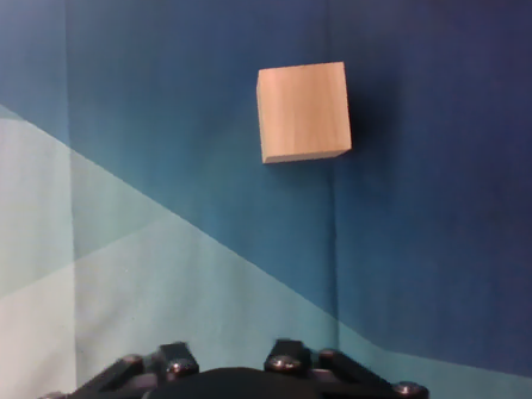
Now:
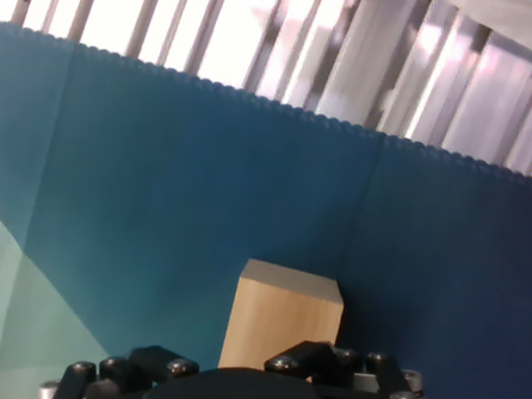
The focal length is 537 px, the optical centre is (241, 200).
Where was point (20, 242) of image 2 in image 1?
[65, 141]
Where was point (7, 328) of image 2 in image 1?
[76, 218]
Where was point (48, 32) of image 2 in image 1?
out of view
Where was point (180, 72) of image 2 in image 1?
out of view
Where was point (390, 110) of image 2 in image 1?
out of view
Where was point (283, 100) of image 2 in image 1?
out of view
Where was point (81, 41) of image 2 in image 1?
out of view
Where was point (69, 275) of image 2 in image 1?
[115, 154]
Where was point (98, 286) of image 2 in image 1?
[142, 155]
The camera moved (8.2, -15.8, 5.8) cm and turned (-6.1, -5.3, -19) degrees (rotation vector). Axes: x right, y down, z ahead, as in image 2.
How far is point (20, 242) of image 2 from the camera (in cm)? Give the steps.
Same point in image 1: (65, 141)
Lens distortion: small
Without the rotation = (65, 141) rotated by (6.1, 5.3, 19) degrees = (152, 39)
Disparity in y = 39 − 242 = -203 px
Pixels from centre = 39 − 200 = -161 px
Depth = (focal length × move down − pixels from centre × move ahead) ÷ disparity = (537 × (-15.8) − (-161) × 5.8) ÷ (-203) = (-8484.6 − (-933.8)) ÷ (-203) = -7550.8 ÷ (-203) = 37.2 cm
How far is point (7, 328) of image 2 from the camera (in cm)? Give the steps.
Same point in image 1: (76, 218)
Lens distortion: small
Without the rotation = (76, 218) rotated by (6.1, 5.3, 19) degrees = (140, 116)
Disparity in y = 116 − 328 = -212 px
Pixels from centre = 116 − 200 = -84 px
Depth = (focal length × move down − pixels from centre × move ahead) ÷ disparity = (537 × (-15.8) − (-84) × 5.8) ÷ (-212) = (-8484.6 − (-487.2)) ÷ (-212) = -7997.4 ÷ (-212) = 37.7 cm
